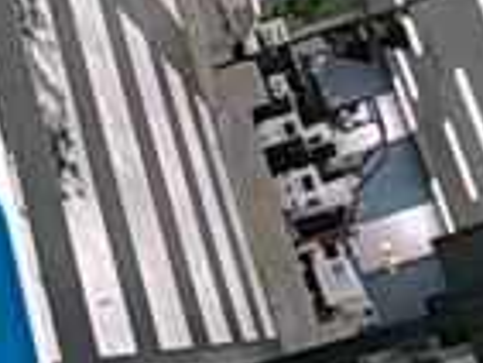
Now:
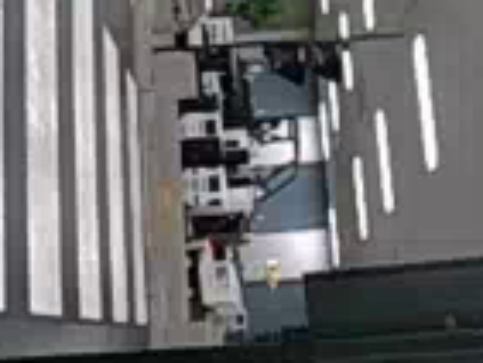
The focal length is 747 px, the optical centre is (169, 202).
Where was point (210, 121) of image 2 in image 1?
[288, 123]
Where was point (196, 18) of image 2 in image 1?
[248, 27]
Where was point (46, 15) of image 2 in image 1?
[105, 60]
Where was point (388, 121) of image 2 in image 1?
[469, 75]
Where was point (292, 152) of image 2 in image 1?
[378, 132]
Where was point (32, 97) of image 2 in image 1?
[112, 141]
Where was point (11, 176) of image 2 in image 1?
[112, 220]
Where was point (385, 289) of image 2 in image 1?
out of view
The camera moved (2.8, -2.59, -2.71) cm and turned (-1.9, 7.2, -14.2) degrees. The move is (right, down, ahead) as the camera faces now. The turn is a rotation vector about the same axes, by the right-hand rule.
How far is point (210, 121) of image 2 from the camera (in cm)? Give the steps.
Same point in image 1: (288, 123)
Lens distortion: small
Without the rotation = (288, 123) rotated by (1.9, -7.2, 14.2) degrees = (213, 119)
Shift in x = 213 - 210 = 3 px, too small to triangulate
Depth ≈ 801.7 cm
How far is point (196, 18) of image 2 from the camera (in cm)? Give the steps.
Same point in image 1: (248, 27)
Lens distortion: small
Without the rotation = (248, 27) rotated by (1.9, -7.2, 14.2) degrees = (199, 16)
Shift in x = 199 - 196 = 3 px, too small to triangulate
Depth ≈ 777.0 cm
